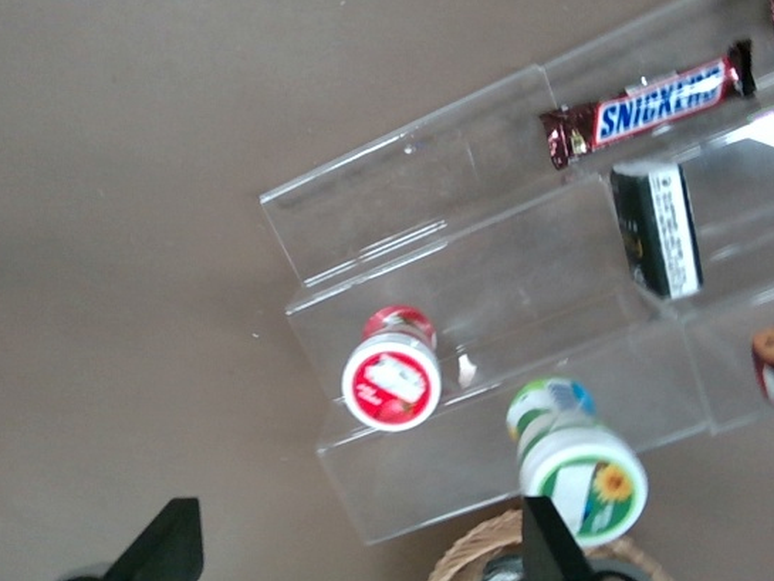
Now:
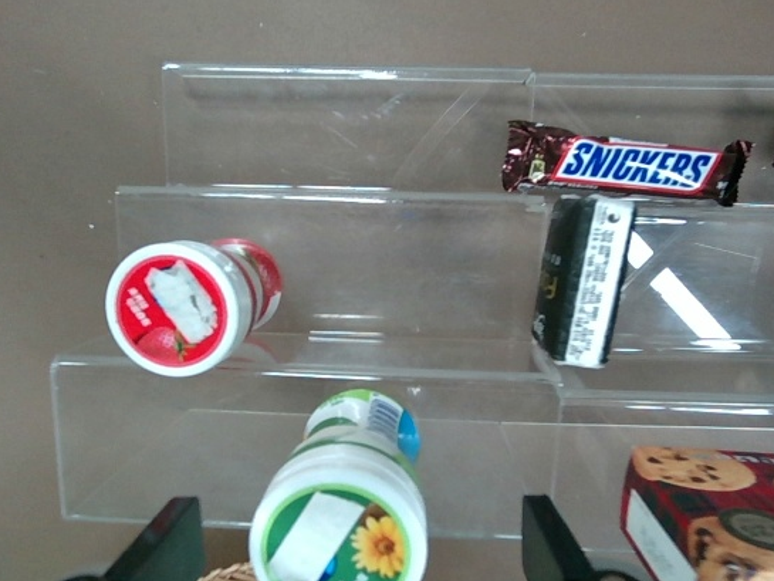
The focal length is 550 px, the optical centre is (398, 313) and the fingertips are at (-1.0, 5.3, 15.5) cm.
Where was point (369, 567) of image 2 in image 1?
[611, 498]
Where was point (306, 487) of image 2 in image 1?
[551, 469]
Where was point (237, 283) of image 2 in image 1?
[423, 349]
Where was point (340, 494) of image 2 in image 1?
[574, 464]
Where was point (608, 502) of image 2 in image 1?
[748, 382]
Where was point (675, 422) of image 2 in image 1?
out of view
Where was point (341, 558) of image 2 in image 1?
[591, 500]
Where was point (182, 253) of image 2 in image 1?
[382, 348]
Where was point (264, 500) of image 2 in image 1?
[529, 487]
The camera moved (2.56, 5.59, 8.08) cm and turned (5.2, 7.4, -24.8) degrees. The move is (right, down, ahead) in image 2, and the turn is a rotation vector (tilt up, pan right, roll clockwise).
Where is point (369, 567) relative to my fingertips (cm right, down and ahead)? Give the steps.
Same point in image 1: (611, 498)
Lens distortion: small
Without the rotation = (611, 498) rotated by (-5.2, -7.4, 24.8) degrees = (435, 606)
Shift in x = 435 - 369 = 66 px
Pixels from centre = 435 - 398 = 37 px
Depth = (focal length * move right - pixels from centre * move ahead) / shift = (550 * 2.56 - 37 * 8.08) / 66 = (1408 - 298.96) / 66 = 1109.04 / 66 = 16.8 cm
Right of the camera = (x - centre x) * depth / focal length = (369 - 398) * 16.8 / 550 = -0.9 cm
Down from the camera = (y - centre y) * depth / focal length = (567 - 313) * 16.8 / 550 = 7.8 cm
Offset = (right, down, depth) - fingertips = (-0.9, 7.8, 16.8) - (-1.0, 5.3, 15.5) = (0.1, 2.5, 1.3) cm
Would closing now pinch that exact spot? no
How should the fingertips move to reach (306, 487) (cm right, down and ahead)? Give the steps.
Same point in image 1: (551, 469)
Lens distortion: small
Without the rotation = (551, 469) rotated by (-5.2, -7.4, 24.8) degrees = (392, 556)
Shift in x = 392 - 306 = 86 px
Pixels from centre = 392 - 398 = -6 px
Depth = (focal length * move right - pixels from centre * move ahead) / shift = (550 * 2.56 - (-6) * 8.08) / 86 = (1408 - (-48.48)) / 86 = 1456.48 / 86 = 16.9 cm
Right of the camera = (x - centre x) * depth / focal length = (306 - 398) * 16.9 / 550 = -2.8 cm
Down from the camera = (y - centre y) * depth / focal length = (487 - 313) * 16.9 / 550 = 5.3 cm
Offset = (right, down, depth) - fingertips = (-2.8, 5.3, 16.9) - (-1.0, 5.3, 15.5) = (-1.8, 0.0, 1.4) cm
Would closing now pinch that exact spot? maybe
